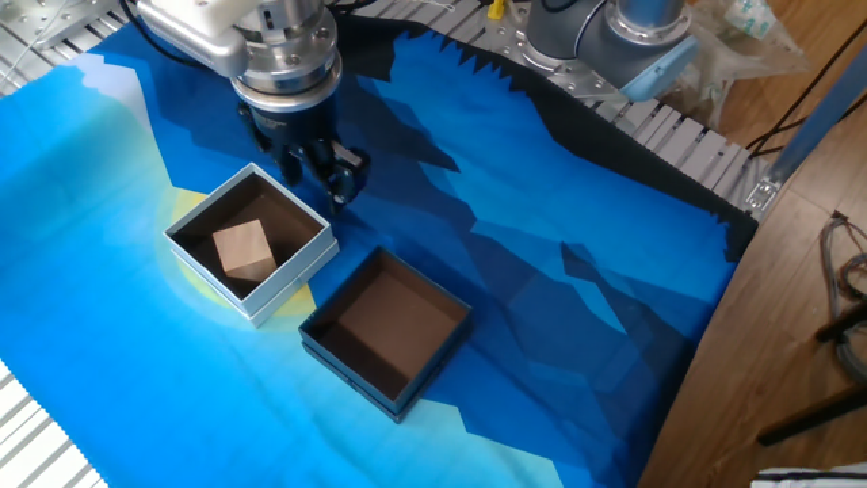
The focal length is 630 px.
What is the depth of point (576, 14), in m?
0.90
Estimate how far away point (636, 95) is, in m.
0.89
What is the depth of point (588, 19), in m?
0.89
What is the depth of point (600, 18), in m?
0.88
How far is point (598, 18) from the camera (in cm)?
88.4
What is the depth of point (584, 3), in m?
0.89
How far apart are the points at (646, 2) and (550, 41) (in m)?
0.21
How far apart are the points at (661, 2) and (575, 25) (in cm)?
15.9
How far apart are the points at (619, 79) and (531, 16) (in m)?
0.18
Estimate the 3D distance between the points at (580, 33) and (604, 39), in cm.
4.5
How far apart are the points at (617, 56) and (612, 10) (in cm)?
6.1
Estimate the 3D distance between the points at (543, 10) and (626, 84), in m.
0.17
